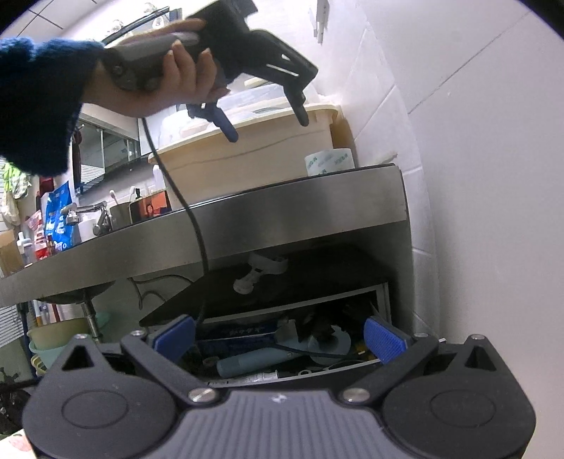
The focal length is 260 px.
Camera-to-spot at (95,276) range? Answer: roughly 337 mm
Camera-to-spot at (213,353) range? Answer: roughly 521 mm
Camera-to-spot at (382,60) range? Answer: roughly 242 mm
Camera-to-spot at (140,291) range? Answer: roughly 895 mm
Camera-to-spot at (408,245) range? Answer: roughly 332 mm
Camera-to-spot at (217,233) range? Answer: roughly 320 mm
